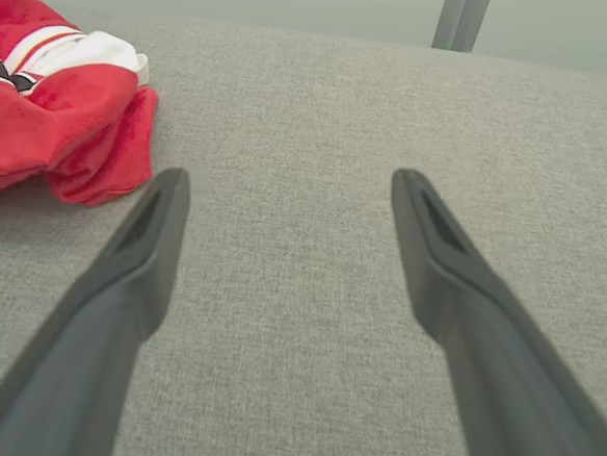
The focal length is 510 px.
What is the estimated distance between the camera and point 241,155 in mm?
282

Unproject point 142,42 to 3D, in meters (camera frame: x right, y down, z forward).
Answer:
(-0.123, -0.142, 0.370)

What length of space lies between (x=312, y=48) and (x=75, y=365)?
375 mm

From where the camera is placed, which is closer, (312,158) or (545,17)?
(312,158)

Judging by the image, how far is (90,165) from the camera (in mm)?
227

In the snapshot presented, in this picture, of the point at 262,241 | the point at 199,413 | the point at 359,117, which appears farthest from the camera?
the point at 359,117

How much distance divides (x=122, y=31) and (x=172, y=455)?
322 mm

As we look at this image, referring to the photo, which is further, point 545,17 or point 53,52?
point 545,17

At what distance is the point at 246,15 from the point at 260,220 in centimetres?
51.0

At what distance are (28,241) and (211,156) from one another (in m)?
0.102

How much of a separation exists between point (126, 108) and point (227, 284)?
0.379 ft

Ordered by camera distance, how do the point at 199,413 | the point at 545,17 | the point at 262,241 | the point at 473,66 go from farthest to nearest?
the point at 545,17, the point at 473,66, the point at 262,241, the point at 199,413

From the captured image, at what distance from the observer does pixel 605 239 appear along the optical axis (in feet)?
0.899

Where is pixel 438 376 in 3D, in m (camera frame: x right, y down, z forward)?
(0.052, 0.057, 0.211)

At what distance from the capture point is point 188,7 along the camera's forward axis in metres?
0.658

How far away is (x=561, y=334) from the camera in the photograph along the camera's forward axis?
0.230 meters

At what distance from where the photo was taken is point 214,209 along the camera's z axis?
252 mm

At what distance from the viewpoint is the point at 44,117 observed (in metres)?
0.198

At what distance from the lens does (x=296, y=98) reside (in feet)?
1.098

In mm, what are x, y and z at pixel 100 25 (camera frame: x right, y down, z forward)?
(-165, -163, 386)

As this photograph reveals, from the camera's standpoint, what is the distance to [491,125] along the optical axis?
34.2 centimetres

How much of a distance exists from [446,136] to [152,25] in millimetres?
248

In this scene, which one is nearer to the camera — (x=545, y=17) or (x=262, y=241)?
(x=262, y=241)
